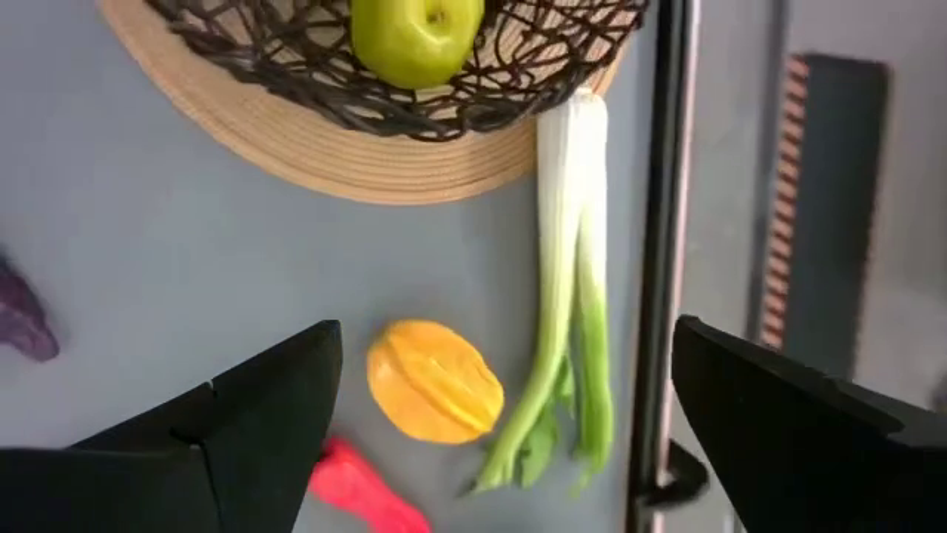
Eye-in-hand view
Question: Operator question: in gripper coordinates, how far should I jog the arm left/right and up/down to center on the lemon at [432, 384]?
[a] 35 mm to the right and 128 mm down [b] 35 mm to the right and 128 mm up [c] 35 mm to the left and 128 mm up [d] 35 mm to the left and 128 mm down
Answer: [d] 35 mm to the left and 128 mm down

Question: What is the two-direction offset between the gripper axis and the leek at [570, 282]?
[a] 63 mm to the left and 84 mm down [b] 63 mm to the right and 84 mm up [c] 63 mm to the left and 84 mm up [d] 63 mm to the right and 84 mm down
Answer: [d] 63 mm to the right and 84 mm down

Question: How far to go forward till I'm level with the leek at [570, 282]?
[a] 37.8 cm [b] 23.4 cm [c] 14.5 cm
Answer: [b] 23.4 cm

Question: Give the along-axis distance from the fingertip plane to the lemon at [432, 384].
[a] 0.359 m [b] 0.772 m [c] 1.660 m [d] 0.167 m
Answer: [d] 0.167 m

